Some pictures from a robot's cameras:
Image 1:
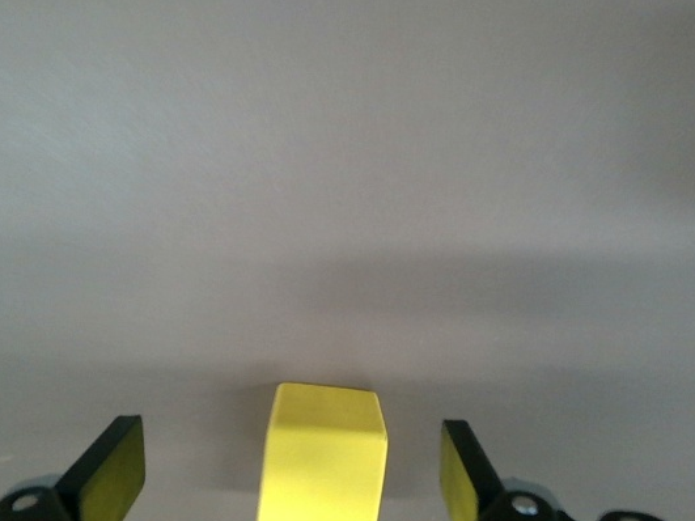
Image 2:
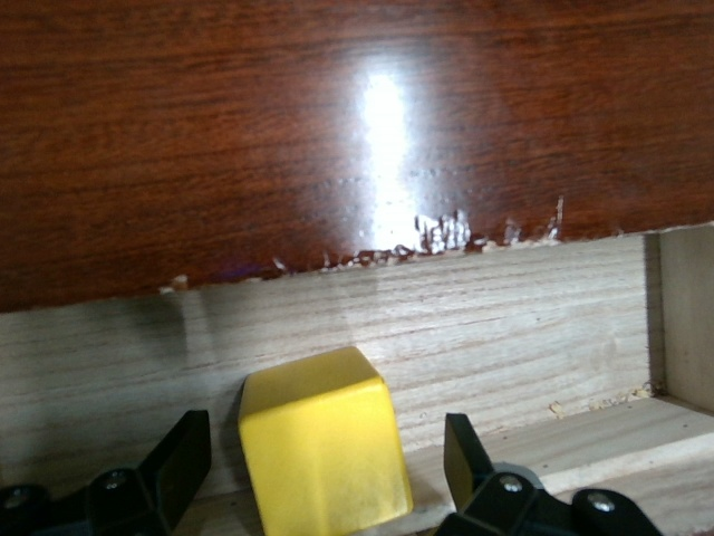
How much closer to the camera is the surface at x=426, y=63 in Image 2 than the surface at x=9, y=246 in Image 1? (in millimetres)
139 mm
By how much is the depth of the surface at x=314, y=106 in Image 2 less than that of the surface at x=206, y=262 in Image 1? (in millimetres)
150 mm
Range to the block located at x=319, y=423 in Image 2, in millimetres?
approximately 135 mm
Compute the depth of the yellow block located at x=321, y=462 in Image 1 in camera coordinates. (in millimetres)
approximately 212 mm
